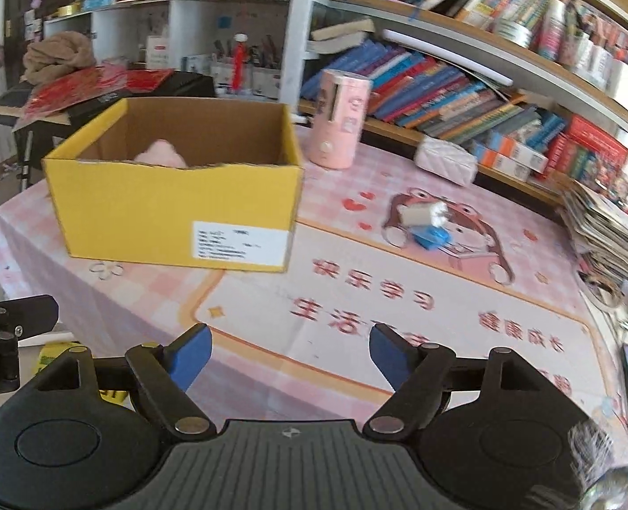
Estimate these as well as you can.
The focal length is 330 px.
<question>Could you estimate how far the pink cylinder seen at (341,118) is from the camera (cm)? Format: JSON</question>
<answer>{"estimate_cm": 49.2}</answer>
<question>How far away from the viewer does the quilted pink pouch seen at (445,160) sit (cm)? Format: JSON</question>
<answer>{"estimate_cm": 58.7}</answer>
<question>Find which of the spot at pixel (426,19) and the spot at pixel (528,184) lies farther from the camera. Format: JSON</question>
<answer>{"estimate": "spot at pixel (528,184)"}</answer>
